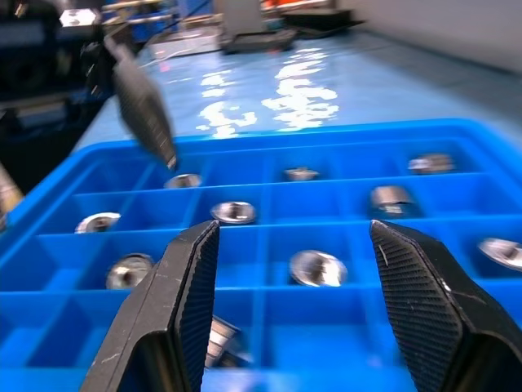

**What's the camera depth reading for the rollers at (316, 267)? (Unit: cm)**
18.3 centimetres

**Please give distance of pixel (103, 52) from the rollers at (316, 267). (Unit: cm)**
15.0 centimetres

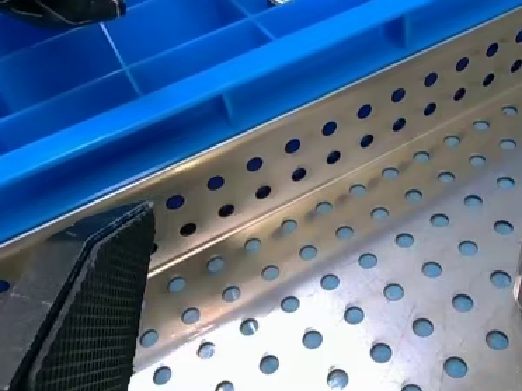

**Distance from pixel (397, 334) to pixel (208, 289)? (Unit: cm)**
6.2 centimetres

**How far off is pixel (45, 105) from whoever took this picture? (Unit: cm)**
20.3 centimetres

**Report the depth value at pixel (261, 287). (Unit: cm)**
18.1 centimetres

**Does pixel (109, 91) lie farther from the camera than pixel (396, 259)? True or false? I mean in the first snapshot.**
true

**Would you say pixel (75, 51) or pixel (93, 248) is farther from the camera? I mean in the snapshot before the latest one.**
pixel (93, 248)

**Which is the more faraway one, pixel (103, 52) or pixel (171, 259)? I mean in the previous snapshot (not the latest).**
pixel (103, 52)

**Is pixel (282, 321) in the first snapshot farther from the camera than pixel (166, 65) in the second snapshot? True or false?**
false

